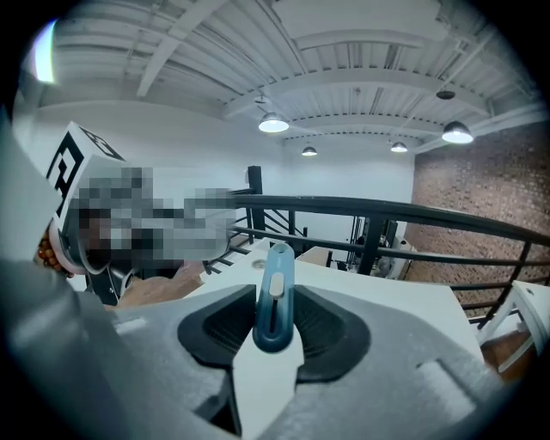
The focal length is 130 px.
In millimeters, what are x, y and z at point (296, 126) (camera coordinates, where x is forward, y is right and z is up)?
(3632, 622, 3060)

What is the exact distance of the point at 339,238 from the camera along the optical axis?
227.38 inches

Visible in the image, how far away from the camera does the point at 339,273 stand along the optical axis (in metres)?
0.40

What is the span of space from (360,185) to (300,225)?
3.29 metres

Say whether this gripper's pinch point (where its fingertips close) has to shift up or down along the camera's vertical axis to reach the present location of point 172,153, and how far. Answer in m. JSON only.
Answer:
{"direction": "up", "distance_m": 1.331}

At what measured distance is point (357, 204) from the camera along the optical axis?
0.51m

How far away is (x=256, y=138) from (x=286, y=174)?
2.48m

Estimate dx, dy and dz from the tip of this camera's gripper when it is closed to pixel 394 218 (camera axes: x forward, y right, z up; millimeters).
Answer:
(343, 517, 66)

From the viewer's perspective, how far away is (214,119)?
2.41 metres

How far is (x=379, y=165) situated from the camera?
4.21 meters

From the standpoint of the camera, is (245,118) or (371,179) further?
(371,179)

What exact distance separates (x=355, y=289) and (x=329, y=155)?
5.83m

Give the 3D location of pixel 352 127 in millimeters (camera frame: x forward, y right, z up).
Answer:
(3676, 2720, 3371)

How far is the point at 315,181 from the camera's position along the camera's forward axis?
556.0cm

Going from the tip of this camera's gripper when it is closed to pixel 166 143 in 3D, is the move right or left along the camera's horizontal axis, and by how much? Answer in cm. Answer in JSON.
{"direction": "left", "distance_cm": 199.3}

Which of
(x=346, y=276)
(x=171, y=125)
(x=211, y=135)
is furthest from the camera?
(x=211, y=135)

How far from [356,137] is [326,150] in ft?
4.37

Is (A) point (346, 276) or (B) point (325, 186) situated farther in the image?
(B) point (325, 186)

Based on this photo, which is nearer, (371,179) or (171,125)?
(171,125)

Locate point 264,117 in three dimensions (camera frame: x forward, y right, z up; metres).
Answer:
(1.786, -0.203, 1.702)

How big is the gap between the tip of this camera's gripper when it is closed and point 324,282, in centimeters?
33.9

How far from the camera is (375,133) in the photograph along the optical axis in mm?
3801

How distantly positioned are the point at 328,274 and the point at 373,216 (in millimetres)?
331

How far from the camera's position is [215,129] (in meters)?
2.53

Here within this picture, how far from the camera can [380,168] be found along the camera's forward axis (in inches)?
167.04

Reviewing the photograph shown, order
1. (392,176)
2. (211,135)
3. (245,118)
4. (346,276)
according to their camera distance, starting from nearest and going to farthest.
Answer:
(346,276)
(211,135)
(245,118)
(392,176)

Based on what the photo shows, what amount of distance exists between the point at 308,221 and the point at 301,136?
152.85 inches
